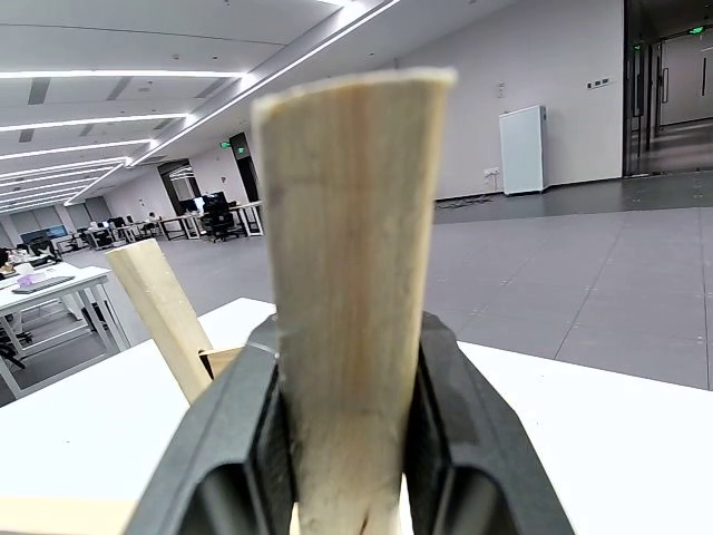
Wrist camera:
Which one's nearer, the spot at pixel (x=47, y=464) or the spot at pixel (x=564, y=494)? Reply in plain English.
I'd say the spot at pixel (x=564, y=494).
Who's farther from the camera here, the spot at pixel (x=77, y=411) or the spot at pixel (x=359, y=495)? Reply in plain English.
The spot at pixel (x=77, y=411).
Which one is deeper in the image, the spot at pixel (x=319, y=120) or the spot at pixel (x=119, y=259)? Reply in plain English.
Probably the spot at pixel (x=119, y=259).
Give the depth of the spot at pixel (x=40, y=433) relative to the camera. Reply in plain English.
Somewhere near 461 mm.
Judging from the image, how far is the spot at pixel (x=77, y=411) from the spot at pixel (x=359, y=495)? Reply in plain English.
Roughly 611 mm in a straight line.
Give an estimate of the distance between the spot at pixel (x=40, y=433) and the spot at pixel (x=564, y=494). Reply in plain English.
Somewhere around 626 mm.
